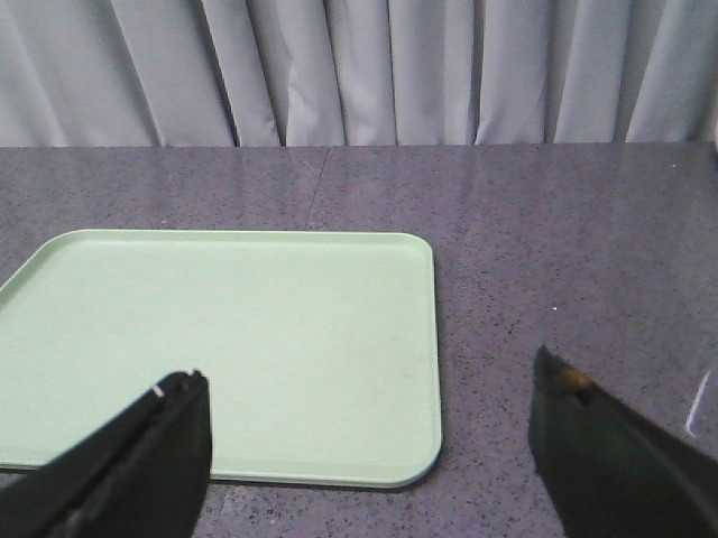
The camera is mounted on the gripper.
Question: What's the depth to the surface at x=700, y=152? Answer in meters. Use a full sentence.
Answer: The surface at x=700, y=152 appears at a camera distance of 0.680 meters.

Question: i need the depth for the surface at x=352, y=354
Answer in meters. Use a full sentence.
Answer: The surface at x=352, y=354 is at a depth of 0.416 meters.

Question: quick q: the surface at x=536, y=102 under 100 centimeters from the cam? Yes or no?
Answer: Yes.

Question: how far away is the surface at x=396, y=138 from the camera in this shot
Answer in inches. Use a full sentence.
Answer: The z-distance from the camera to the surface at x=396, y=138 is 29.7 inches.

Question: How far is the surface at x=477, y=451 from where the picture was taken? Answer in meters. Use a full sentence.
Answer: The surface at x=477, y=451 is at a depth of 0.347 meters.

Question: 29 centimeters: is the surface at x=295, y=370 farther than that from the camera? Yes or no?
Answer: Yes.

